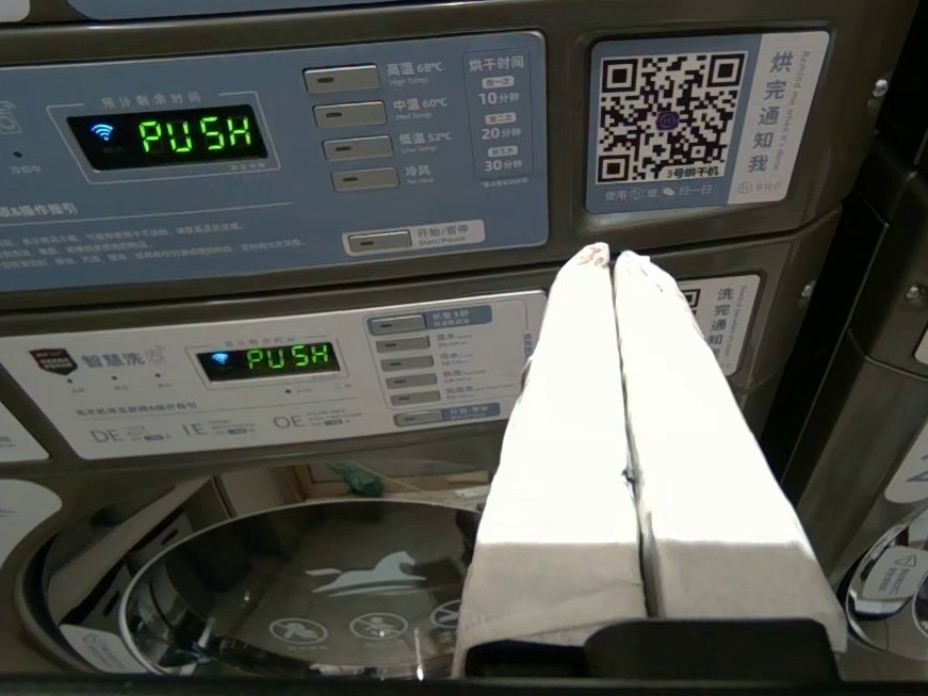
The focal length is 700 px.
### 0.03 m of clearance, enough for the QR code sticker located at [667, 92]?
a. Yes
b. No
b

